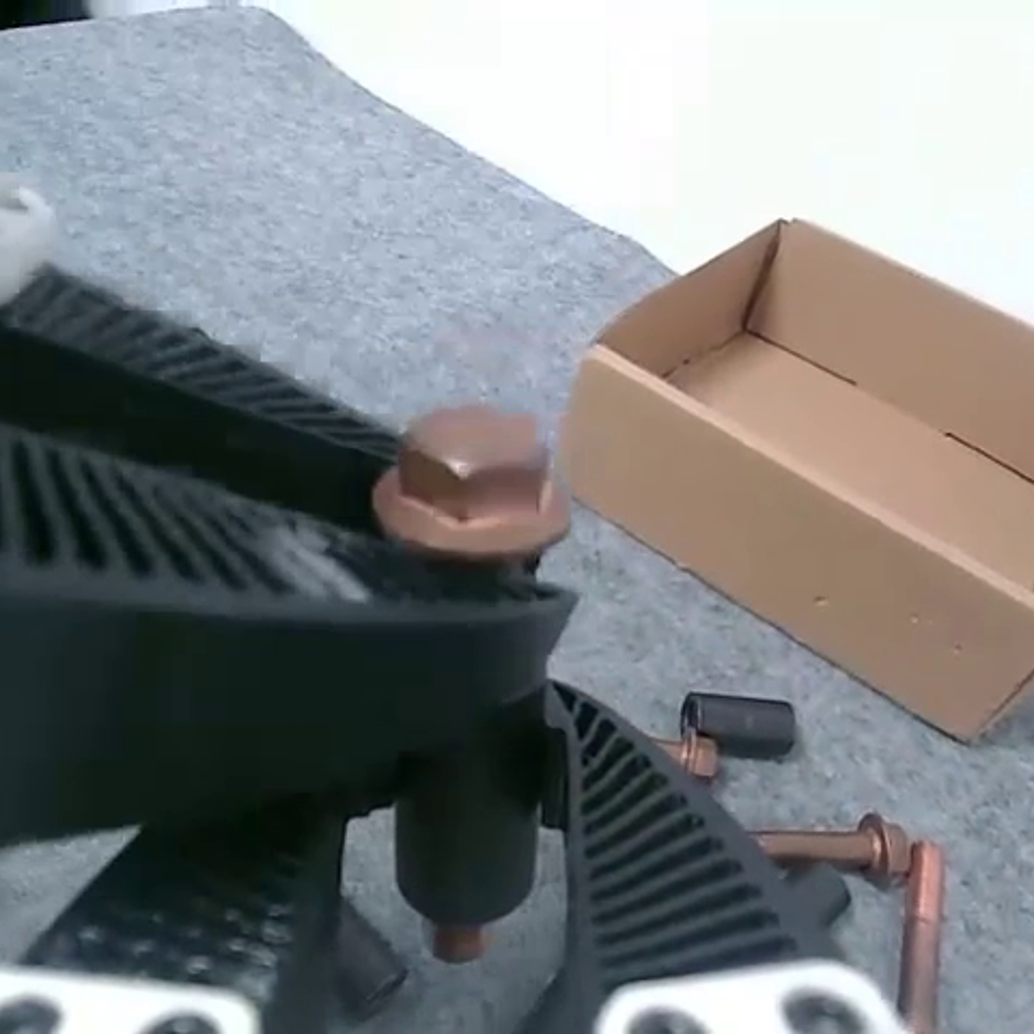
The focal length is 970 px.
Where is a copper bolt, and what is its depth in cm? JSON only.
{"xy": [470, 494], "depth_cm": 9.9}
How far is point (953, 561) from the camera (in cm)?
30.8
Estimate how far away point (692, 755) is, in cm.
30.1
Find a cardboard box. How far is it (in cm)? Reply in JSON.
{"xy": [869, 453], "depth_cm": 45.7}
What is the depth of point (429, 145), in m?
0.604
